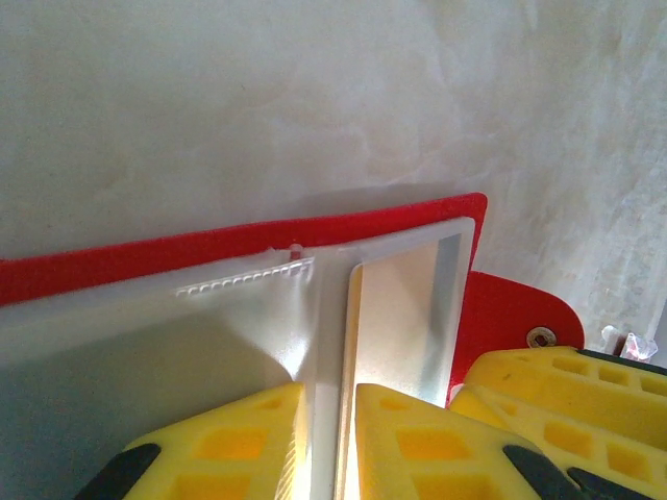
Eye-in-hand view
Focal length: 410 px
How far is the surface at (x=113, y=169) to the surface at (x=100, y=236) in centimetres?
My estimate is 1.1 cm.

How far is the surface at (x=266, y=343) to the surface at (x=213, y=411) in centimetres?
My estimate is 1.6 cm.

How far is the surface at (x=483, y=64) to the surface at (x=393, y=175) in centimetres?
My estimate is 4.8 cm.

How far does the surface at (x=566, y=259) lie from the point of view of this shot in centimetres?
It's roughly 21.7 cm from the lens.

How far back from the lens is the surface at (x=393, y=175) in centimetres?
10.9 cm or so.

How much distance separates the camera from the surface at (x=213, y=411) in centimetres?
I'd estimate 7.5 cm.

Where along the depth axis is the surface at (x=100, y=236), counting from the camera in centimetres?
Roughly 6.6 cm from the viewpoint.

